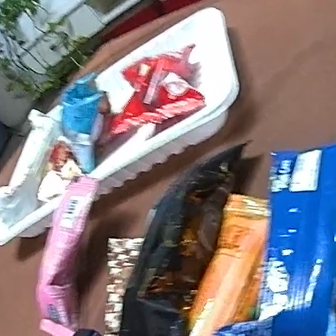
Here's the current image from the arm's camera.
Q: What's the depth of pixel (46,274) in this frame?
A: roughly 24.7 centimetres
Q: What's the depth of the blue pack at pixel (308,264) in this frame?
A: roughly 13.9 centimetres
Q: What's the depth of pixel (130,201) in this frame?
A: roughly 29.0 centimetres
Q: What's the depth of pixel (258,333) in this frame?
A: roughly 13.8 centimetres
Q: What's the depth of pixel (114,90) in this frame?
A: roughly 43.5 centimetres
